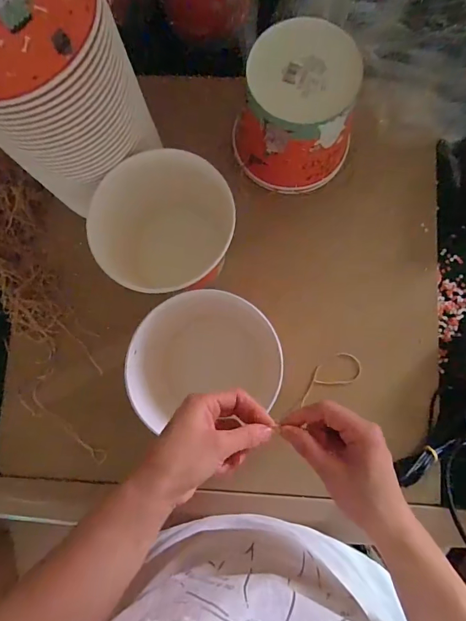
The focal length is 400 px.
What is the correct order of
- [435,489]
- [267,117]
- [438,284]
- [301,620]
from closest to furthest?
[301,620]
[267,117]
[435,489]
[438,284]

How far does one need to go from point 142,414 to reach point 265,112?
14.25 inches

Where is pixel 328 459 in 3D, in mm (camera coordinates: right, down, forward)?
(77, 119, 319)

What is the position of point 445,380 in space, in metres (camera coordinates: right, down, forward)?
(0.288, 0.095, 0.539)

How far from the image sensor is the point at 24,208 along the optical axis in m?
0.564

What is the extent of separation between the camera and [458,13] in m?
0.554

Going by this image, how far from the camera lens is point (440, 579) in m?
0.293

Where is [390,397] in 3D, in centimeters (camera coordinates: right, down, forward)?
(21.9, 12.1, 55.4)

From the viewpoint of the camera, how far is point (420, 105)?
570 millimetres

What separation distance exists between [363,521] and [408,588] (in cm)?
6.6

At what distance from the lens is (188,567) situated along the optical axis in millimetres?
342

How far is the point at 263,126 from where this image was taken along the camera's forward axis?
0.474 meters

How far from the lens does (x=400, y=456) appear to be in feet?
1.733

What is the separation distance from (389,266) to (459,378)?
17.8 centimetres

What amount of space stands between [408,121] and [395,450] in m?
0.463

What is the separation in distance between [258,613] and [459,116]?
0.633 m

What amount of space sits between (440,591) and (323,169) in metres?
0.475

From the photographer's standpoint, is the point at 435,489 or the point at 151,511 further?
the point at 435,489

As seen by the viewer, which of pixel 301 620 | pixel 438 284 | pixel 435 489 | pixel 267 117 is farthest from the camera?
pixel 438 284

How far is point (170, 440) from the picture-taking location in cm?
30.6

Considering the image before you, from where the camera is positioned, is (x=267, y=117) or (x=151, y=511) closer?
(x=151, y=511)

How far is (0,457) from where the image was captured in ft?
1.781

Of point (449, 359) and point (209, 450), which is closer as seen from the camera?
point (209, 450)
